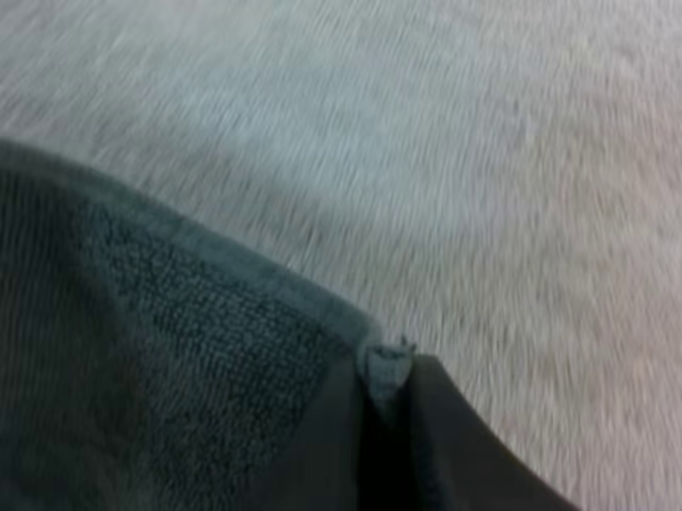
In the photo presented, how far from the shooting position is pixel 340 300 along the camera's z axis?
234 mm

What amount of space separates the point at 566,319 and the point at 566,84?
0.299ft

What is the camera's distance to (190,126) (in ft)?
0.84

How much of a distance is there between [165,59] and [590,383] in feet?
0.67

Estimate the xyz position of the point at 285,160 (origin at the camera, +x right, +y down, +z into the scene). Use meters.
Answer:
(-0.025, -0.041, 0.252)

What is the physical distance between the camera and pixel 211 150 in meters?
0.25

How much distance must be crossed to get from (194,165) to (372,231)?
74 millimetres

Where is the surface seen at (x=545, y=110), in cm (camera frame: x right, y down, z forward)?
(7.5, -6.0, 25.1)

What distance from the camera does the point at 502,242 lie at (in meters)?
0.24

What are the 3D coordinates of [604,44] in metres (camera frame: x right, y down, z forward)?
(0.099, -0.086, 0.254)

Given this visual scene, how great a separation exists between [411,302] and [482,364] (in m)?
0.03

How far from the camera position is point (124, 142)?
0.838ft

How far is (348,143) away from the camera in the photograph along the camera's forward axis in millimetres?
252

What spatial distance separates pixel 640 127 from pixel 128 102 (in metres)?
0.20

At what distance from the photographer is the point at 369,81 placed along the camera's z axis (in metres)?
0.26

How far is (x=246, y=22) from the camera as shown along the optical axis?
26.1 cm

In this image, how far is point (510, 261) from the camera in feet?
0.80

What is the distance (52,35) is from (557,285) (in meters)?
0.22
